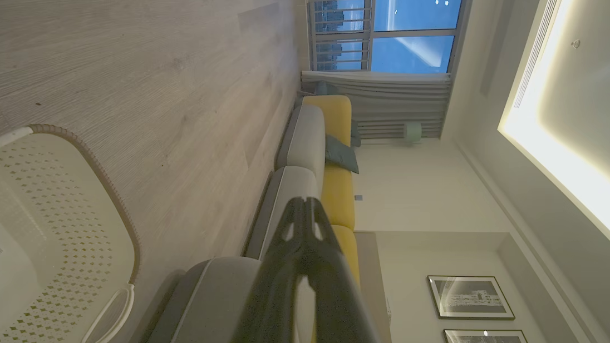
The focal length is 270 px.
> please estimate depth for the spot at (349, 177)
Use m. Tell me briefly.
About 2.91 meters.
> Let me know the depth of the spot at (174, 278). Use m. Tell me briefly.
Estimated at 0.84 meters.
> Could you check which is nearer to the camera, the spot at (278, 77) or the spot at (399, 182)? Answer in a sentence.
The spot at (278, 77) is closest.
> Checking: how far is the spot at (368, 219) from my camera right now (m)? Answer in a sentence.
It's roughly 2.83 meters from the lens.
